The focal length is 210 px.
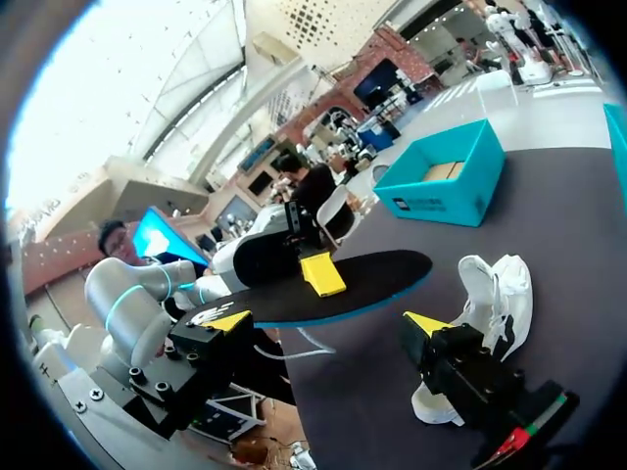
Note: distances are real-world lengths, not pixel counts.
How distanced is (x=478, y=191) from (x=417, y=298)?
0.944 ft

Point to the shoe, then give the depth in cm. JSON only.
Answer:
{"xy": [495, 295], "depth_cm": 15.2}

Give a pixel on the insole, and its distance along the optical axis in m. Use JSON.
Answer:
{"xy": [382, 277], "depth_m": 0.159}

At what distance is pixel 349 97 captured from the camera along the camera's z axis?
5339mm

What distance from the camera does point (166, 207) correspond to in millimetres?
5600

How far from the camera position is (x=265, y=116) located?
608.7cm

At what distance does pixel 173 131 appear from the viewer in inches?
198.60

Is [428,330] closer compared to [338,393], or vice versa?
[428,330]

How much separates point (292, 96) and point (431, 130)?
4.980m

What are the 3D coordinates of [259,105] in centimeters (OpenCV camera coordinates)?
(-232.7, -457.1, 559.2)

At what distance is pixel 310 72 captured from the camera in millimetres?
5174

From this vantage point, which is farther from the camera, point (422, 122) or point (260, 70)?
point (260, 70)

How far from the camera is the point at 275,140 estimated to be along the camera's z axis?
6280 mm

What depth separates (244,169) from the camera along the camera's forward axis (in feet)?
21.035

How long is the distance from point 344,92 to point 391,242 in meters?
6.544

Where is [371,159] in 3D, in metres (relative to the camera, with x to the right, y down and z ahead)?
(1.024, -1.913, 4.503)

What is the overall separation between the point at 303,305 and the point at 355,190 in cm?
388.5

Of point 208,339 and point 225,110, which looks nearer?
point 208,339

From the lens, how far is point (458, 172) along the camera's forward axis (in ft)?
1.872
